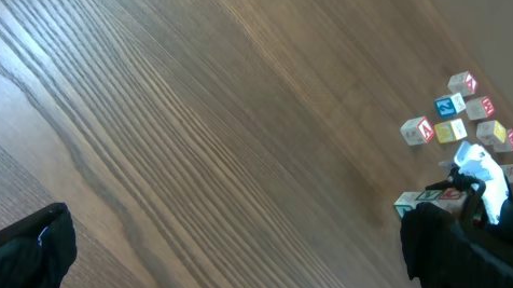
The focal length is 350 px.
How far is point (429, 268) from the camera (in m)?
0.086
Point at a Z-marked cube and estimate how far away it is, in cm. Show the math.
Pixel: (417, 128)
Edge pixels: (403, 136), (431, 127)
Apparent size = sqrt((431 - 403)**2 + (136 - 127)**2) = 29 px
Physical size ~ 4.0 cm
Depth = focal length * physical size / apparent size = 350 * 4.0 / 29 = 48.3 cm
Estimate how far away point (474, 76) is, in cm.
65.3
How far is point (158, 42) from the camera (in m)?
0.379
